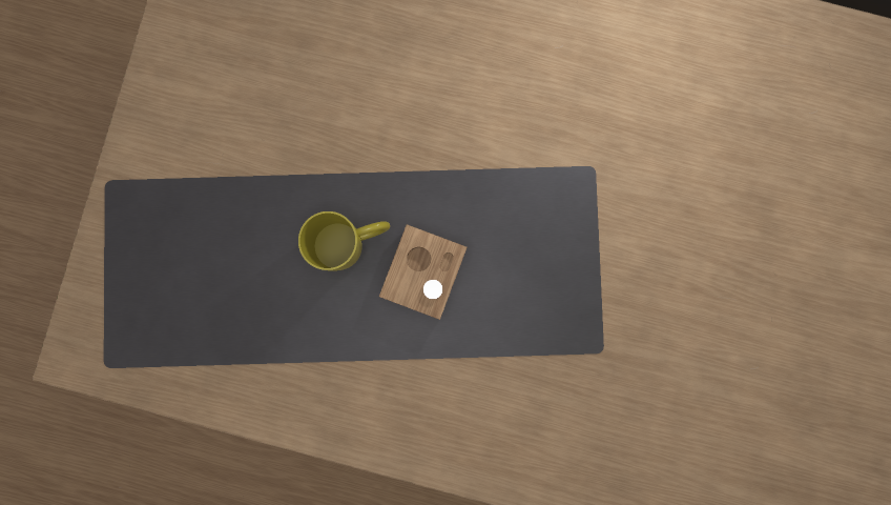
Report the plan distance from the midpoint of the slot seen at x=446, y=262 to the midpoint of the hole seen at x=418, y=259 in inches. Approximately 1.4 inches
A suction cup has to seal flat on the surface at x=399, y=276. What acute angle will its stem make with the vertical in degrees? Approximately 0 degrees
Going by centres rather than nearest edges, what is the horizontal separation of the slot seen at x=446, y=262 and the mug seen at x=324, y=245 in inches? Approximately 5.7 inches
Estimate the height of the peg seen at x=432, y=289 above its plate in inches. Approximately 0.3 inches
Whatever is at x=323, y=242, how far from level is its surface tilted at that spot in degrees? Approximately 0 degrees
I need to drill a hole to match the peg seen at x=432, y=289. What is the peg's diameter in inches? Approximately 0.9 inches
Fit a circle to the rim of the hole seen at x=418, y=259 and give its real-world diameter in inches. Approximately 1.2 inches
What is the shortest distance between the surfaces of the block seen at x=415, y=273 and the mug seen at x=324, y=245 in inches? Approximately 0.7 inches
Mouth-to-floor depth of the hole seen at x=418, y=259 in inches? Approximately 0.6 inches
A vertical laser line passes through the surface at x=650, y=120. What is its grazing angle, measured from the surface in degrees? Approximately 90 degrees
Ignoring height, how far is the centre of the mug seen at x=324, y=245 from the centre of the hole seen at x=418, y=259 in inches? Approximately 4.3 inches
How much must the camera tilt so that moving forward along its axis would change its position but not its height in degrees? Approximately 86 degrees
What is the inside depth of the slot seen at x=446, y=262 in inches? Approximately 0.3 inches
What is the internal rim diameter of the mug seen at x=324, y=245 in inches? Approximately 2.6 inches
